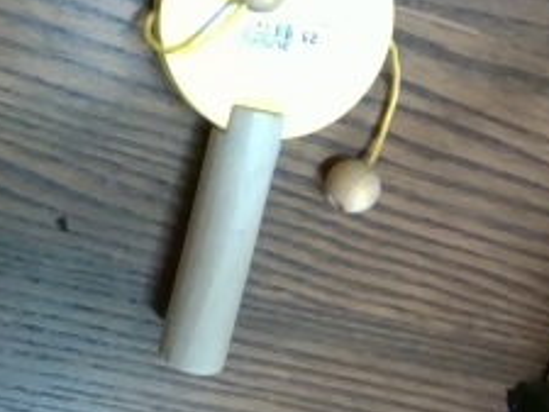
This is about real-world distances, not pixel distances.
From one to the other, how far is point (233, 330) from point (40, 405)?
5.0cm

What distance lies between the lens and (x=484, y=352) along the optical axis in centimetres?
22.0

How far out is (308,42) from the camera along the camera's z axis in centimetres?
16.4

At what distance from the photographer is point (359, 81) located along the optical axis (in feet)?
0.561

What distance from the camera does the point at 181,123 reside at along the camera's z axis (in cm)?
17.2

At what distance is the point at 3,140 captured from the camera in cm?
16.0

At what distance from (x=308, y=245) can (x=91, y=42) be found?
0.231ft

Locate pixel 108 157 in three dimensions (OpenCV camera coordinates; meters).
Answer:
(-0.036, -0.010, 0.169)

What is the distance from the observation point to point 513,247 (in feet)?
0.695

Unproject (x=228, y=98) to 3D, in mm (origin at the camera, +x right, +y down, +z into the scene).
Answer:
(-10, -22, 162)

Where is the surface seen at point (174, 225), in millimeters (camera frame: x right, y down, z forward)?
(-23, 4, 180)

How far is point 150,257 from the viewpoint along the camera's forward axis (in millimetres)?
180

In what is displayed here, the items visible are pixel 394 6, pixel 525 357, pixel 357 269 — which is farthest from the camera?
pixel 525 357

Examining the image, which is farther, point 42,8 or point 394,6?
point 394,6

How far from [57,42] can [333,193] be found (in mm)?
69

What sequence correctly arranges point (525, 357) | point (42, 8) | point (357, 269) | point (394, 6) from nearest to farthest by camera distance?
point (42, 8)
point (394, 6)
point (357, 269)
point (525, 357)

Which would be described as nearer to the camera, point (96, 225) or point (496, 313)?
point (96, 225)

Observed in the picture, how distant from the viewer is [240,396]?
0.201m

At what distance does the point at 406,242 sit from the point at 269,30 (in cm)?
6.8

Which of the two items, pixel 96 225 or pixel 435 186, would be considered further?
pixel 435 186

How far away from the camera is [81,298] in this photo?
178mm

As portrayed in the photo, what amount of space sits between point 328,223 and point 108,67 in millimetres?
64

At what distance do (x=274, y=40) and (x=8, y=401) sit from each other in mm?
102
